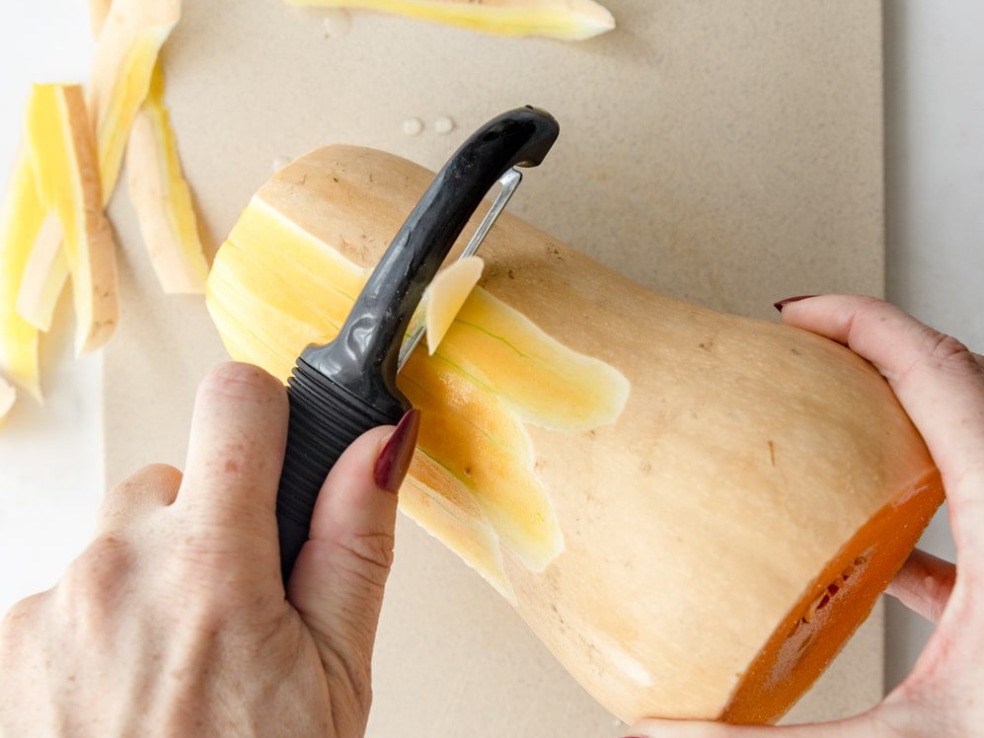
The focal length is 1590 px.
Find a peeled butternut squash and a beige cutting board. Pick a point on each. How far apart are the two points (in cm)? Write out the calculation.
Peeled butternut squash: pixel (612, 450), depth ≈ 38.2 cm
Beige cutting board: pixel (627, 179), depth ≈ 48.5 cm
Offset in the image plane ≈ 7.8 cm
Depth offset = 48.5 - 38.2 = 10.3 cm
Straight-line distance = √(offset in the image plane² + depth offset²) = √(7.8² + 10.3²) = 12.9 cm
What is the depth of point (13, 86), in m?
0.507
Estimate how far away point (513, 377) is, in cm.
39.1
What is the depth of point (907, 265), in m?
0.497
